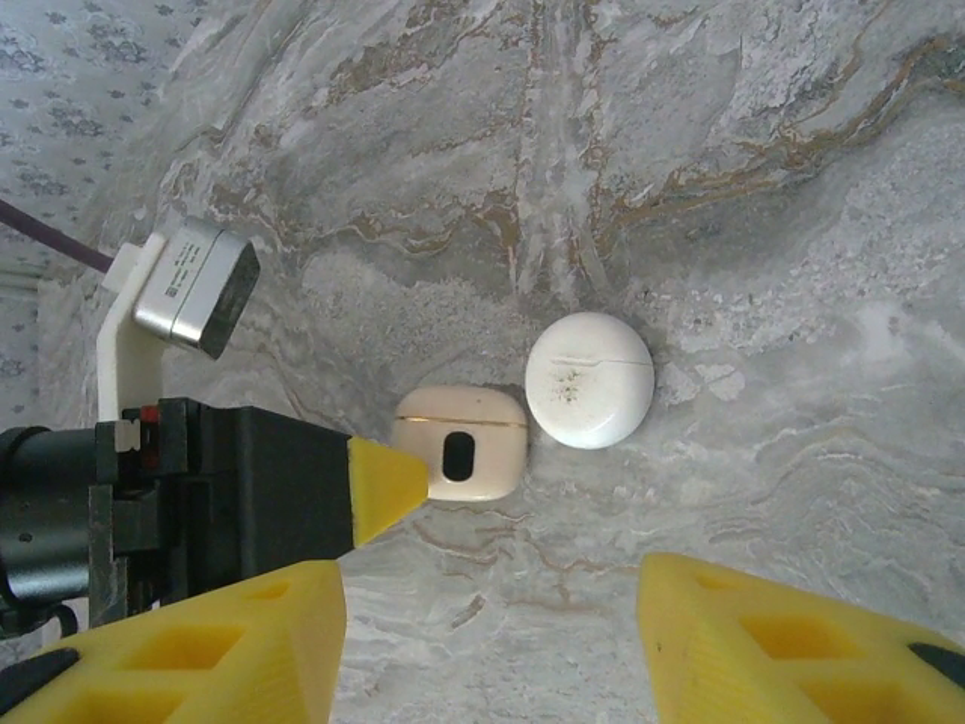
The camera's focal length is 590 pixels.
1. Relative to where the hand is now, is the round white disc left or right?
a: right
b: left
a
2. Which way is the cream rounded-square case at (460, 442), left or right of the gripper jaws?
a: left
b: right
a
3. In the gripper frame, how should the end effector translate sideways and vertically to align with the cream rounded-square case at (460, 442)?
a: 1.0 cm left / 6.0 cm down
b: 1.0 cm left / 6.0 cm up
a
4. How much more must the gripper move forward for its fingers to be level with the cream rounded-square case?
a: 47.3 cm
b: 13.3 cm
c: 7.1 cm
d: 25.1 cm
b
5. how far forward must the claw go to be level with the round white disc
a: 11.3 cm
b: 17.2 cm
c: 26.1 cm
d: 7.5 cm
a
